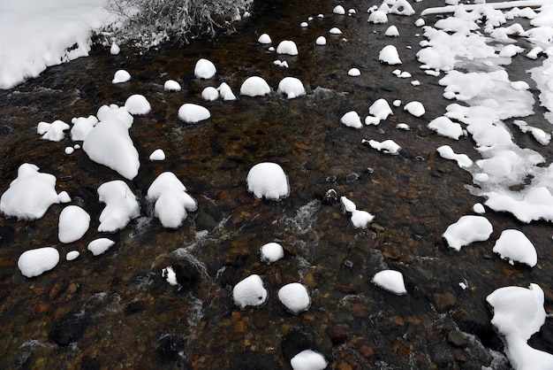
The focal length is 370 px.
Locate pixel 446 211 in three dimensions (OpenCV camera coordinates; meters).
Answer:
(2.09, 0.33, 4.59)

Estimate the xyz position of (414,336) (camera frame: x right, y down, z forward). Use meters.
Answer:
(1.25, 1.37, 3.37)

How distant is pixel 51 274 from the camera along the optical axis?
3857 mm

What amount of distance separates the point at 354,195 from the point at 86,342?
3350 millimetres

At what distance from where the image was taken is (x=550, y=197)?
4609 millimetres

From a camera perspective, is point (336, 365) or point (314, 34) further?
point (314, 34)

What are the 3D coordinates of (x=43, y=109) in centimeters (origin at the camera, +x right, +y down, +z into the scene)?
(-411, -133, 658)

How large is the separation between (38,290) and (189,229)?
1597mm

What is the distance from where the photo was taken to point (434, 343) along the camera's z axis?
10.9ft

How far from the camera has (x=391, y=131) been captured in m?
5.98

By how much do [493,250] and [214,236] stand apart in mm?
3115

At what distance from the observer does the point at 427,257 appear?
4.04m

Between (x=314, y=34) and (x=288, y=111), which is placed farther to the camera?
(x=314, y=34)

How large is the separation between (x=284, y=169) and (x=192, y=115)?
200cm

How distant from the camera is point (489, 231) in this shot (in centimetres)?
421

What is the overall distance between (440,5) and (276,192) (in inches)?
389

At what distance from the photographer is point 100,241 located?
4.05 meters

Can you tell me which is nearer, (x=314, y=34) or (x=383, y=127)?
(x=383, y=127)

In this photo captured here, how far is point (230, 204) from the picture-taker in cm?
472

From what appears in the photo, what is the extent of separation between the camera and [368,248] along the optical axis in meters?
4.15

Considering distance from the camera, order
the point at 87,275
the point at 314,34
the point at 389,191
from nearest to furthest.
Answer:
1. the point at 87,275
2. the point at 389,191
3. the point at 314,34

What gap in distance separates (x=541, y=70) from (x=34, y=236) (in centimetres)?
964

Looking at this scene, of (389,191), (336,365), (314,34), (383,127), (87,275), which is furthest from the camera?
(314,34)
